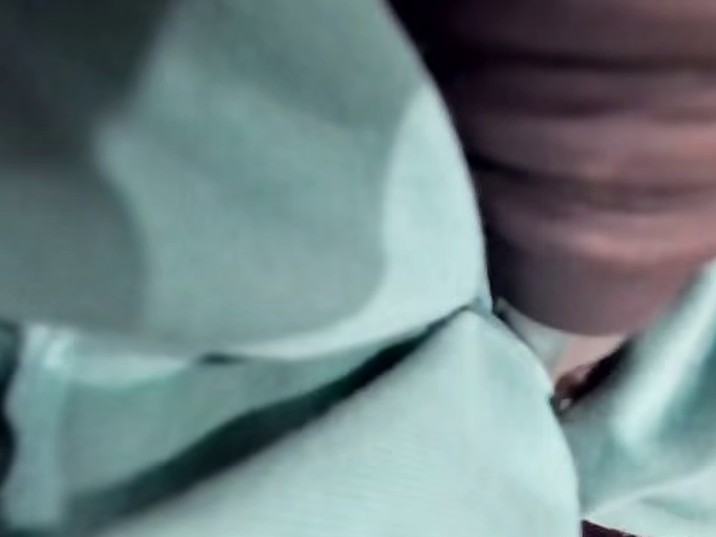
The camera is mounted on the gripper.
the surface at 715,203 camera range: 5.7cm
the surface at 16,213 depth value: 4.7cm
the surface at 185,166 camera depth: 5.2cm
spatial distance the surface at 638,43 to the surface at 618,299: 3.8cm
the surface at 311,129 camera range: 5.2cm
distance camera to the surface at 638,43: 4.4cm
distance camera to the surface at 392,287: 5.8cm
the surface at 618,299 observed depth: 6.7cm
